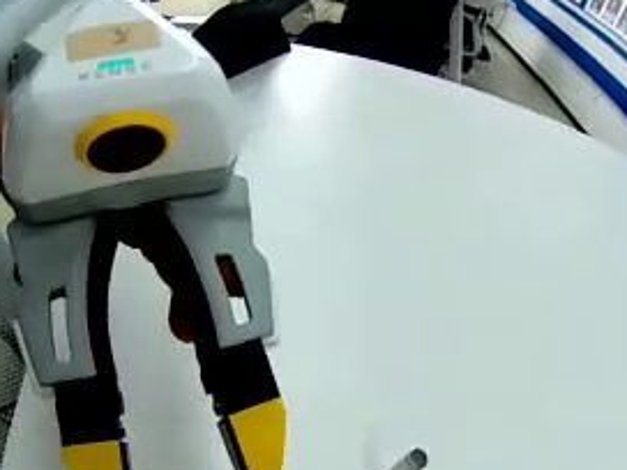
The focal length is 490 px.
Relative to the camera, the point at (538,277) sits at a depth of 44.9cm.
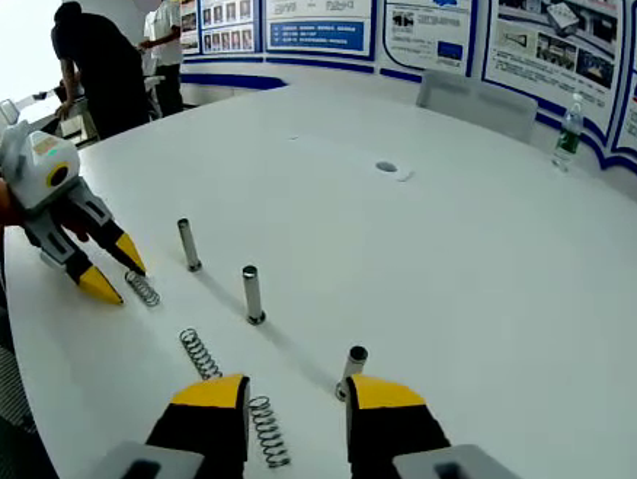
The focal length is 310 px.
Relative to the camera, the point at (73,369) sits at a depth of 18.7cm.
